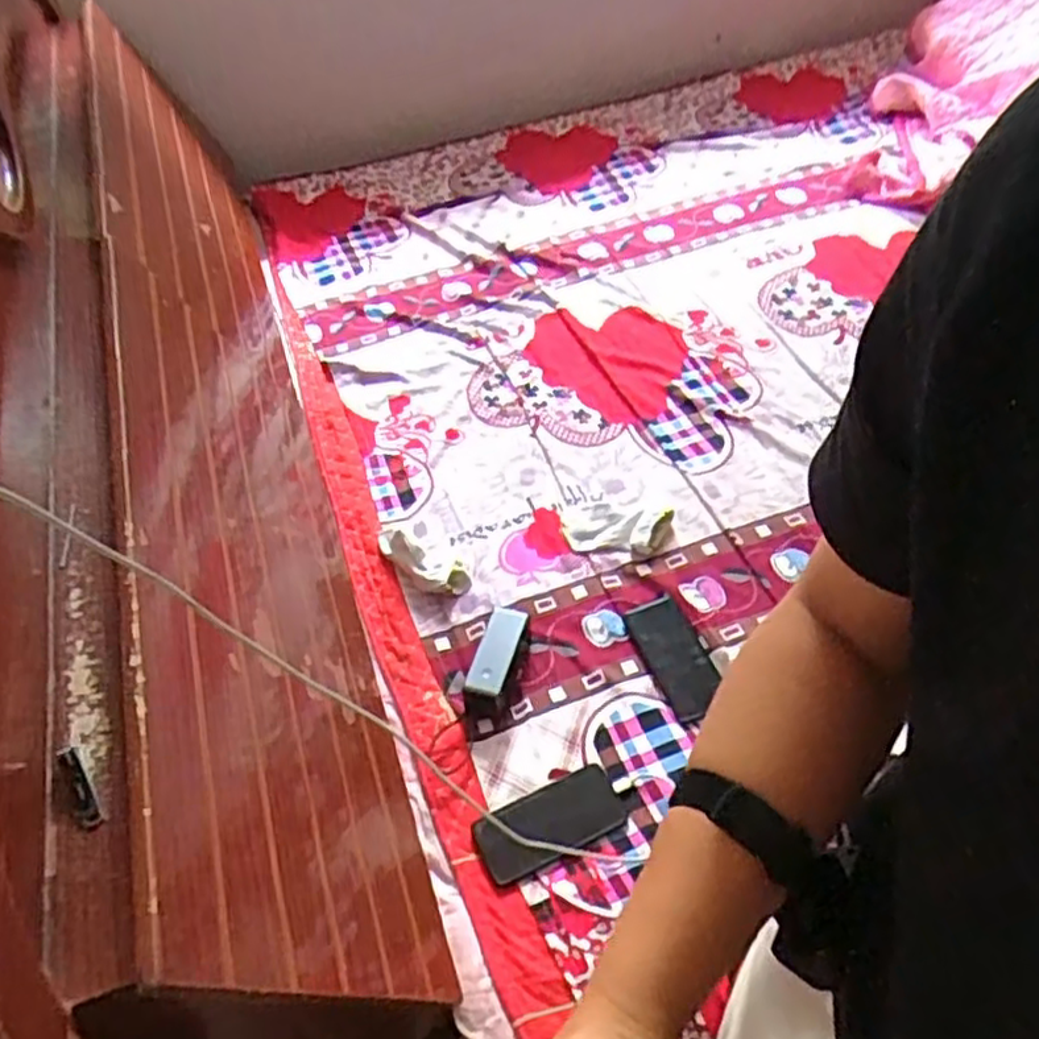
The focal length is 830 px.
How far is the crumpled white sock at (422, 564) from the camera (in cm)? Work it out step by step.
Opposite edges: (378, 539), (470, 589)
Real size across the line of sight ~ 14.3 cm
Size in pixels = sqrt((470 - 378)**2 + (589 - 539)**2) = 105 px
Depth = focal length * real size / size in pixels = 830 * 14.3 / 105 = 113.0 cm
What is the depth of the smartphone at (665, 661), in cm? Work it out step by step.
Opposite edges: (635, 608), (701, 719)
Real size across the line of sight ~ 16.5 cm
Size in pixels = sqrt((701 - 635)**2 + (719 - 608)**2) = 129 px
Depth = focal length * real size / size in pixels = 830 * 16.5 / 129 = 106.2 cm
